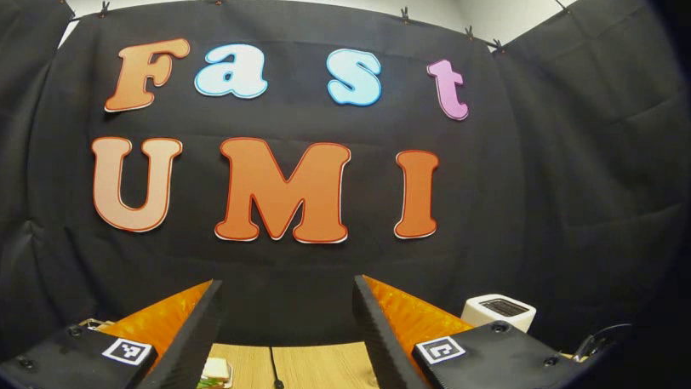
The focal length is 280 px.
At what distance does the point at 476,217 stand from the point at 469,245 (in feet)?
0.33

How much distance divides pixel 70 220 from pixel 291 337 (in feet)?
2.47

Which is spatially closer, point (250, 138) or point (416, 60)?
point (250, 138)

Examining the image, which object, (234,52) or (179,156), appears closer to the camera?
(179,156)

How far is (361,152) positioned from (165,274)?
637mm

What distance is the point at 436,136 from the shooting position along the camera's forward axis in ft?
2.59

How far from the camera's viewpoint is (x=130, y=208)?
1.708 feet

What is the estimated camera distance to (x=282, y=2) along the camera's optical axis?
75.4 cm

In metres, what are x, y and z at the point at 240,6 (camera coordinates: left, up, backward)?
(0.350, 0.788, -0.707)

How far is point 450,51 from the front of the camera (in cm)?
88.3

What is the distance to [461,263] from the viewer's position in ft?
2.56

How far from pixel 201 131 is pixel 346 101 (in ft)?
1.36

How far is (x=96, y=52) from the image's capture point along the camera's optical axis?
0.51 m

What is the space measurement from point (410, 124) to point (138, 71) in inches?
34.48

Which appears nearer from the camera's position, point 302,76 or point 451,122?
point 302,76

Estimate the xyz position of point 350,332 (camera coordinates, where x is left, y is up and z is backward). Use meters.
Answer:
(-0.039, -0.459, -0.698)

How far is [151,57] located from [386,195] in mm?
879

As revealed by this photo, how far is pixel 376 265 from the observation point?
2.293 feet

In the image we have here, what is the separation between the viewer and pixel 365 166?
0.71m

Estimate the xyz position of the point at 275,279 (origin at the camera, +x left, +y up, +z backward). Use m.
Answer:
(0.163, -0.246, -0.629)

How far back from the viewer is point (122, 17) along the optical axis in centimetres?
56.4
